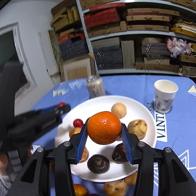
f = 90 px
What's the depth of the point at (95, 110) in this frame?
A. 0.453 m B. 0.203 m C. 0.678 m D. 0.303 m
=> D
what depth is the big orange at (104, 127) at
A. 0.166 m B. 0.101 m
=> B
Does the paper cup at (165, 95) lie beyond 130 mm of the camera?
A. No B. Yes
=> B
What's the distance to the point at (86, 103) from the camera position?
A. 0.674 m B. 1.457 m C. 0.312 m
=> C
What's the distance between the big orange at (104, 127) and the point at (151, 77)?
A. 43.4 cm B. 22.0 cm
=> A
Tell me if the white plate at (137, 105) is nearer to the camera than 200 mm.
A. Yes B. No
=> B
